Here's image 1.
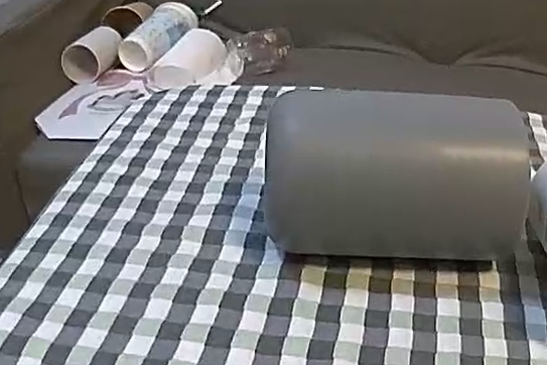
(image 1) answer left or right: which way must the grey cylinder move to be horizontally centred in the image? left
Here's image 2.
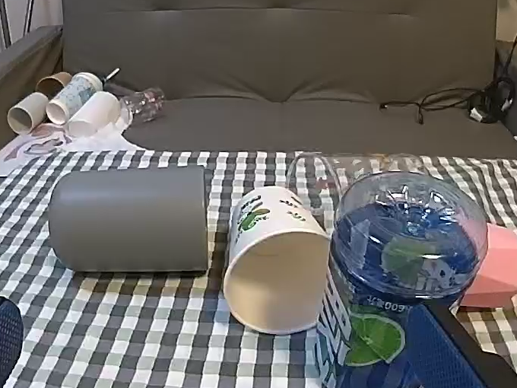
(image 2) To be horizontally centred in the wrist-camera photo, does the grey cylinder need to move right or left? right
